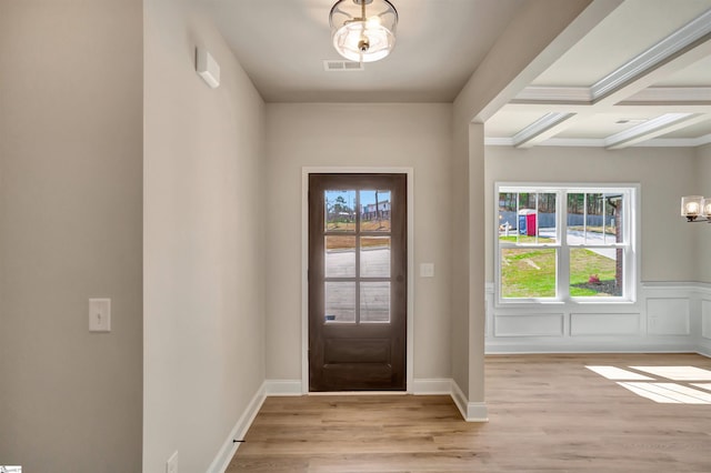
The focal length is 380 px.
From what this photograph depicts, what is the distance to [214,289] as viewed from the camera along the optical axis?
2.29 m

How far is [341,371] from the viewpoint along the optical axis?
3553 mm

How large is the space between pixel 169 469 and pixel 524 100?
3545 millimetres

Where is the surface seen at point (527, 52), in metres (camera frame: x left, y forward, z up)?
(-0.93, 2.05, 0.99)

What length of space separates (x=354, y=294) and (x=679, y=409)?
2955 millimetres

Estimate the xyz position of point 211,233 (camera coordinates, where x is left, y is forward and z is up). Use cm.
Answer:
(85, 223, 2)

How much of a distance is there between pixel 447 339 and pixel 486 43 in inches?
97.9

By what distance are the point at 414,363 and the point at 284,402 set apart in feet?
4.04

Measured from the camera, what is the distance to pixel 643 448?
2.64 metres

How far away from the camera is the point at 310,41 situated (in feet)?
8.03

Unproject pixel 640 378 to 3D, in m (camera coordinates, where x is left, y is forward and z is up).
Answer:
(-3.02, 4.01, -1.50)

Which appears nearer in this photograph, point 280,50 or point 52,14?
point 52,14

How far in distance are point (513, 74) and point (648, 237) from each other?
409 cm

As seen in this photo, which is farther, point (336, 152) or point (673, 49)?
point (336, 152)

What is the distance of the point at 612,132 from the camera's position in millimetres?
4543

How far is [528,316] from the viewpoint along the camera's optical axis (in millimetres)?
4887

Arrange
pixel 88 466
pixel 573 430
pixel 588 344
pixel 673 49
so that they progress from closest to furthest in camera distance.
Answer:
1. pixel 88 466
2. pixel 673 49
3. pixel 573 430
4. pixel 588 344

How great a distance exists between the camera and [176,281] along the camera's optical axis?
175 cm

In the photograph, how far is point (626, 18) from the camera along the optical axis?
2.22 meters

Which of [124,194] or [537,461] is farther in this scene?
[537,461]

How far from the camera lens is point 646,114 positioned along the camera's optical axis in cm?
357

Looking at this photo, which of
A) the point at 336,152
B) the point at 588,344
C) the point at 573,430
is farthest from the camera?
the point at 588,344

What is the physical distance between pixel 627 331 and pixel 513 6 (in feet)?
15.2
